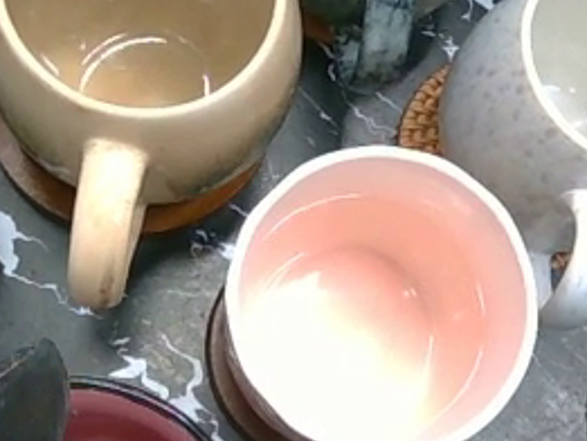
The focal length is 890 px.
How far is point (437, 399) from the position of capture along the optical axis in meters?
0.291

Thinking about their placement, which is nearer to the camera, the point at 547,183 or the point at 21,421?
the point at 21,421

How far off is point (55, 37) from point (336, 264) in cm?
12.6

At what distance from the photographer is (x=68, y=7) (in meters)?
0.305

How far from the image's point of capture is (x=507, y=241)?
251mm

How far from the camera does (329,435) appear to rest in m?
0.234

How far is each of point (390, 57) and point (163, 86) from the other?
0.296ft

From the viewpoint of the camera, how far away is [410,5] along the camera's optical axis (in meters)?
0.285

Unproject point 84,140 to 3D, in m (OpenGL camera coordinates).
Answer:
(-0.059, 0.023, -0.256)

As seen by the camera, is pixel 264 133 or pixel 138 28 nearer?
pixel 264 133

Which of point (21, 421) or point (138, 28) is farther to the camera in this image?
point (138, 28)

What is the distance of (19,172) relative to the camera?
0.328 metres

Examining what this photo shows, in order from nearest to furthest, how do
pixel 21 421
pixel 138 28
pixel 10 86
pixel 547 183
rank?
pixel 21 421
pixel 10 86
pixel 547 183
pixel 138 28

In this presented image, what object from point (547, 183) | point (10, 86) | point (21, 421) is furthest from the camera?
point (547, 183)

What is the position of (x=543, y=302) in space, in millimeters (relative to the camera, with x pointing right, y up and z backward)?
(87, -29, -304)

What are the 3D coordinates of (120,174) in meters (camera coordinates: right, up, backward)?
(-0.049, 0.013, -0.252)

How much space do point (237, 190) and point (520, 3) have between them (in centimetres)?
12.2

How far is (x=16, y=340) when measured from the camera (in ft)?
1.050

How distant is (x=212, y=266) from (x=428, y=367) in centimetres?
8.9

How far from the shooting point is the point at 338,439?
23.4 centimetres

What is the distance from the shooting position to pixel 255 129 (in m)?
0.275

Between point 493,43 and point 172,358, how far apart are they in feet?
0.520

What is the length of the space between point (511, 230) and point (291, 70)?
84 mm
